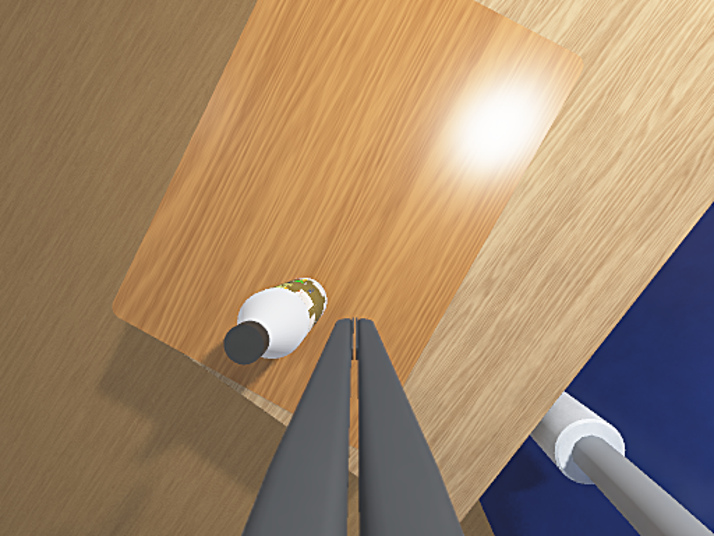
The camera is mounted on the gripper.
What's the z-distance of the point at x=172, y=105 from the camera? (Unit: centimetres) 105.4 centimetres
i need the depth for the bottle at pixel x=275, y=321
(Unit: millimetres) 245 millimetres
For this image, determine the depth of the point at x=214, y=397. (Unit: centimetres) 110.6 centimetres
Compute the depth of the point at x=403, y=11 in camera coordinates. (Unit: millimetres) 386 millimetres
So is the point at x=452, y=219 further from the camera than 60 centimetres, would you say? no
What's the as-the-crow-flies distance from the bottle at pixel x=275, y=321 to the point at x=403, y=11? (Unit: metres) 0.426 metres
